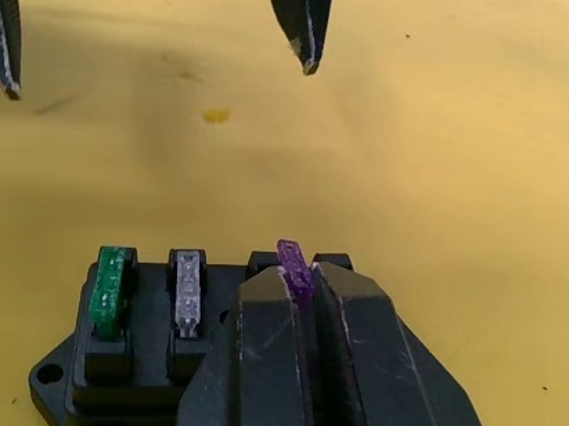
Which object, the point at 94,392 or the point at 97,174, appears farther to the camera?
the point at 97,174

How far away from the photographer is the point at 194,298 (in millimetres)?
109

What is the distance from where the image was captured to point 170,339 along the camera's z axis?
0.354 feet

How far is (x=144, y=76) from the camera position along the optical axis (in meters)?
0.221

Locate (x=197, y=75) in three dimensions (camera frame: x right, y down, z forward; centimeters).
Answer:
(-3.7, -5.8, 23.0)

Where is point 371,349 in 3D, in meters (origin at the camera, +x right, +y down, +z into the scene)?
(0.011, 0.017, 0.069)

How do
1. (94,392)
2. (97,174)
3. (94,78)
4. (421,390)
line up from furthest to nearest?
1. (94,78)
2. (97,174)
3. (94,392)
4. (421,390)

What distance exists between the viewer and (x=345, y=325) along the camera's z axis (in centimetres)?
7.3

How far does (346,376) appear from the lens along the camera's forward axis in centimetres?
6.7

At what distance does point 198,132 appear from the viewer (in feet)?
0.651

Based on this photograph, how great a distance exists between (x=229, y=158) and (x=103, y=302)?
95mm

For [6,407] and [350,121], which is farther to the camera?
[350,121]

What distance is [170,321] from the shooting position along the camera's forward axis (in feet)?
0.357

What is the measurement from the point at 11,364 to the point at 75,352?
0.055 feet

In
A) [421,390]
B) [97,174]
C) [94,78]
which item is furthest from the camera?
[94,78]

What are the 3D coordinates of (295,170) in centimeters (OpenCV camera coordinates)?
(0.4, -1.4, 19.1)

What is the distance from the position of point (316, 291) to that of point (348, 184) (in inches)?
3.87

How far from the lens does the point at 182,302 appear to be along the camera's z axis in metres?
0.108

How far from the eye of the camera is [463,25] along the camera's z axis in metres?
0.334

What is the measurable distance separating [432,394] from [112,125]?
15.9 cm

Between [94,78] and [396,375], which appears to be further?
[94,78]

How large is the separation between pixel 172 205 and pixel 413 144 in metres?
0.104

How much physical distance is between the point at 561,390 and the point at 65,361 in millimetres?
119
